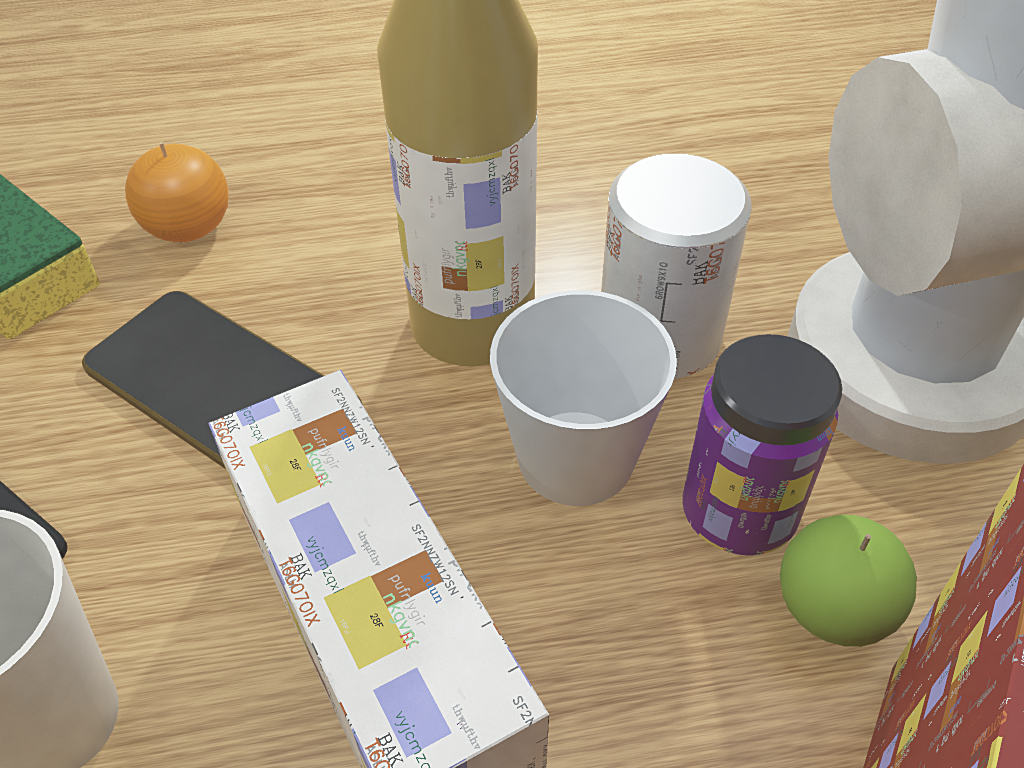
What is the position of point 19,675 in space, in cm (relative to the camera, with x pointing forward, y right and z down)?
(36.6, -17.8, 10.5)

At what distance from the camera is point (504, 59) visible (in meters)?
0.454

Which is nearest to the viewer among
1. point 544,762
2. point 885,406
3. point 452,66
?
point 544,762

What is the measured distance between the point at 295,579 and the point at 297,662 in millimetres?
79

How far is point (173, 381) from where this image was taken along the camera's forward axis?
1.899 feet

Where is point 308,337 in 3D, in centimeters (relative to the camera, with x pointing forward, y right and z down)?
(61.1, -12.3, -2.8)

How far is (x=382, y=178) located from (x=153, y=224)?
0.160 meters

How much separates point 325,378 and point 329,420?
0.086 feet

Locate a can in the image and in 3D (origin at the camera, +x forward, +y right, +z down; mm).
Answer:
(678, 248), at (505, 83, -68)

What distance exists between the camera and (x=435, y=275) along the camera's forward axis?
0.544 metres

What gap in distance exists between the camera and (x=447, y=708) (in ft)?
1.251

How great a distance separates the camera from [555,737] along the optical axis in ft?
1.484

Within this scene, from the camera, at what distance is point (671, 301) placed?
0.534 metres

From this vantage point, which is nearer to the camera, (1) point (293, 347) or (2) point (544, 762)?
(2) point (544, 762)

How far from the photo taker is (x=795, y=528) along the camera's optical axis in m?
0.505

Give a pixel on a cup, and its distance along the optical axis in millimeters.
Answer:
(581, 383), 553 millimeters

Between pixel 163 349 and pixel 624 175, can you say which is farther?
pixel 163 349

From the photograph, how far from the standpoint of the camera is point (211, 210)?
2.106ft

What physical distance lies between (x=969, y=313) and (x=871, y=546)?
134mm
